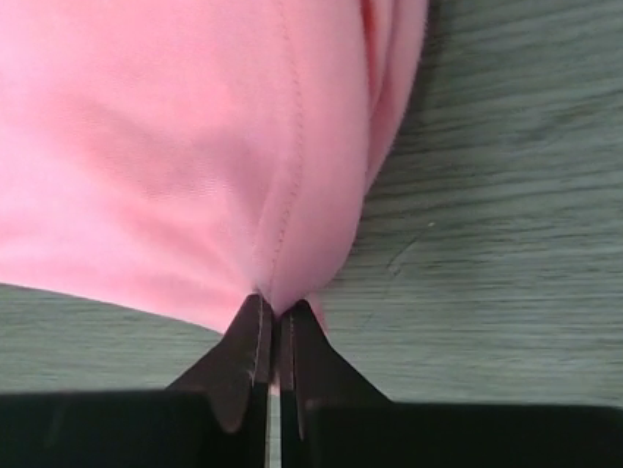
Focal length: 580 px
nearer the camera? the surface at (263, 5) or the surface at (113, 210) The surface at (263, 5).
Estimate depth: the surface at (355, 310). Measure in cm. 17.1 centimetres.
How far from the camera would you say the surface at (318, 113) is? Measure in cm. 14.0 centimetres.
Where along the depth axis is the surface at (301, 254), counting from the camera? Measure in cm. 15.7 centimetres.
So how far away from us is the surface at (592, 335) in this picture? Measure in cm. 14.9 centimetres.
From this vantage point, how far off is the surface at (94, 109)? Measure in cm. 16.6 centimetres.
